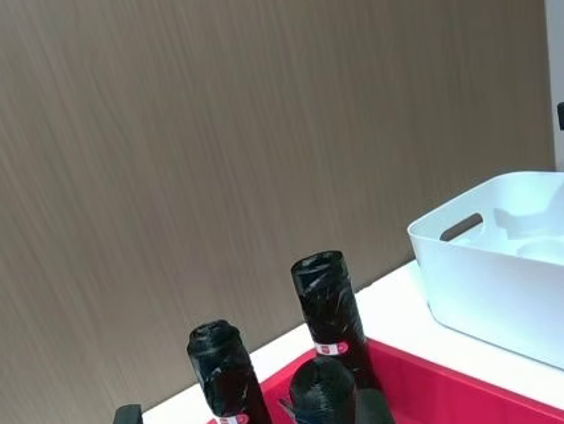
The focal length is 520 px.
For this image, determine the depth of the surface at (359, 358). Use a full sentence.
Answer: Measured from the camera, the surface at (359, 358) is 45.5 centimeters away.
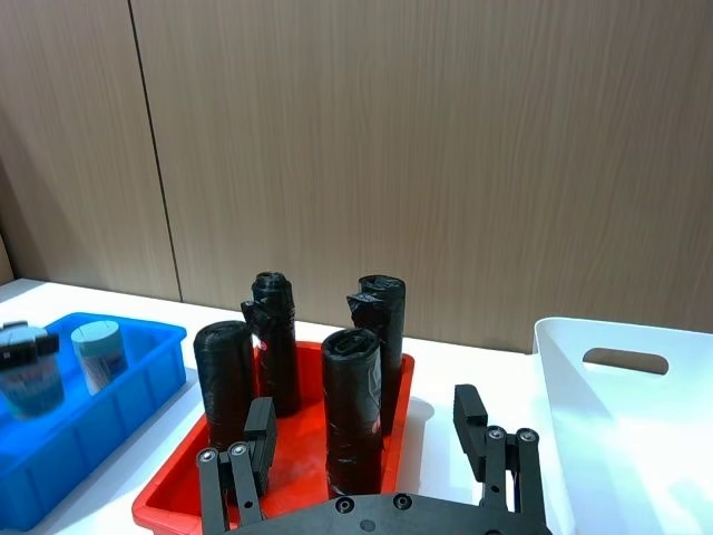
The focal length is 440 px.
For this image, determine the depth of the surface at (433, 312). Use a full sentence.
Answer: Measured from the camera, the surface at (433, 312) is 62.7 centimeters away.
